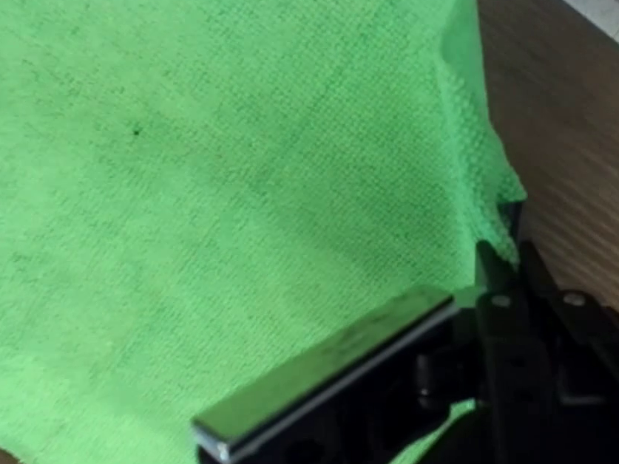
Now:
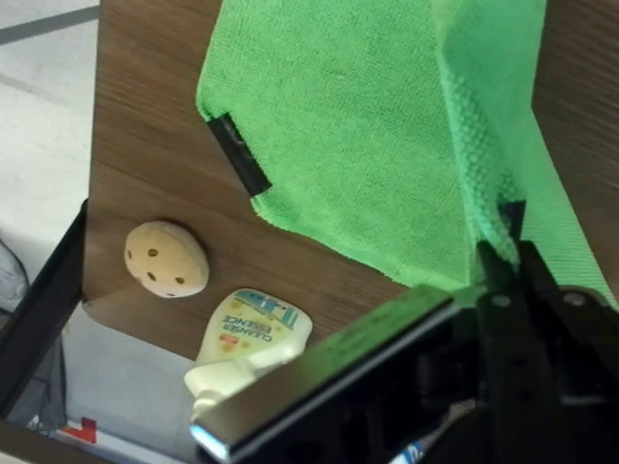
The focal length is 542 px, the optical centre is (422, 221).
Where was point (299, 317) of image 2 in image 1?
out of view
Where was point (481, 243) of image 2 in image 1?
on the gripper
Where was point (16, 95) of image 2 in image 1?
out of view
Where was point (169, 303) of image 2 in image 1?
out of view
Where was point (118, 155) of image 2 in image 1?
out of view
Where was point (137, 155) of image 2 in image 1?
out of view
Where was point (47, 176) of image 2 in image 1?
out of view
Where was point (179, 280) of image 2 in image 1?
out of view
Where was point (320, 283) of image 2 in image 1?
out of view
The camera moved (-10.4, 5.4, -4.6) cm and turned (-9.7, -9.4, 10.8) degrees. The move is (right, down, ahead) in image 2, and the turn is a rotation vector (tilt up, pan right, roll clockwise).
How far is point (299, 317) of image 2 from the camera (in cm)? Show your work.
In image 1: out of view, so can't triangulate
Estimated depth ≈ 36.3 cm
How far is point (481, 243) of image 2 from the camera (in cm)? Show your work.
In image 1: it moves with the camera, so can't triangulate
Estimated depth ≈ 16.7 cm
